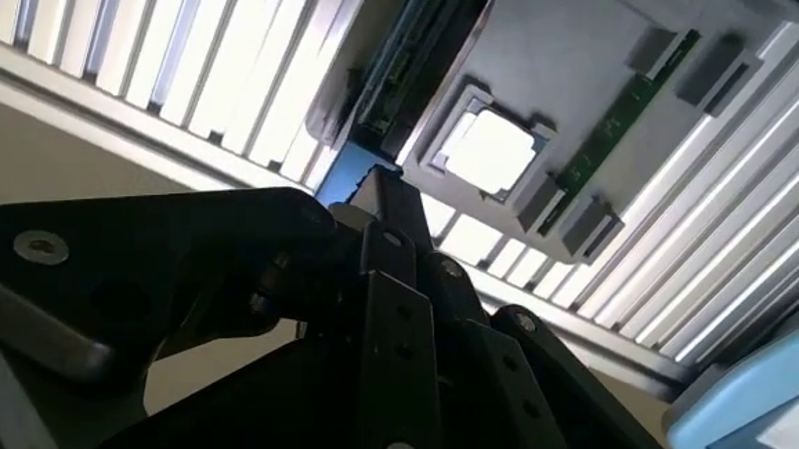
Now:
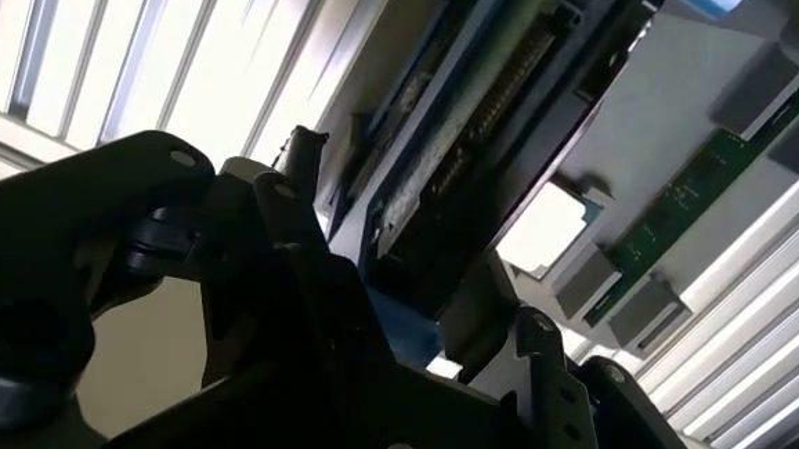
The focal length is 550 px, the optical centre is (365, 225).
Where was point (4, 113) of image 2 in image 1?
[79, 79]
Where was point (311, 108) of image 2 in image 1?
[317, 67]
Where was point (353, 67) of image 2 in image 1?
[348, 32]
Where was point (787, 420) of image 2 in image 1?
[720, 326]
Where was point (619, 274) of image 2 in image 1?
[563, 192]
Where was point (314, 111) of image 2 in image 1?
[319, 69]
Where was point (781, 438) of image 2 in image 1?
[717, 343]
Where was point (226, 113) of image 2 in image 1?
[251, 74]
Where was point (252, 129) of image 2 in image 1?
[271, 86]
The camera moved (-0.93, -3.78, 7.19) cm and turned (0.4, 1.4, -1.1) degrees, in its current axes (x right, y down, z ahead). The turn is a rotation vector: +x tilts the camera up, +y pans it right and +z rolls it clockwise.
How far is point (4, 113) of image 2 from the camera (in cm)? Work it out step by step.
Same point in image 1: (79, 79)
Lens distortion: small
Corrected for the turn = (79, 79) rotated by (-0.4, -1.4, 1.1) degrees = (65, 76)
Shift in x = 65 - 4 = 61 px
Pixels from centre = 65 - 365 = -300 px
Depth = (focal length * move right - pixels from centre * move ahead) / shift = (550 * (-0.93) - (-300) * 7.19) / 61 = (-511.5 - (-2157)) / 61 = 1645.5 / 61 = 27.0 cm
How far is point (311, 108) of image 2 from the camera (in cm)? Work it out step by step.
Same point in image 1: (317, 67)
Lens distortion: small
Corrected for the turn = (317, 67) rotated by (-0.4, -1.4, 1.1) degrees = (307, 70)
Shift in y = 70 - 108 = -38 px
Pixels from centre = 70 - 225 = -155 px
Depth = (focal length * move down - pixels from centre * move ahead) / shift = (550 * (-3.78) - (-155) * 7.19) / (-38) = (-2079 - (-1114.45)) / (-38) = -964.55 / (-38) = 25.4 cm
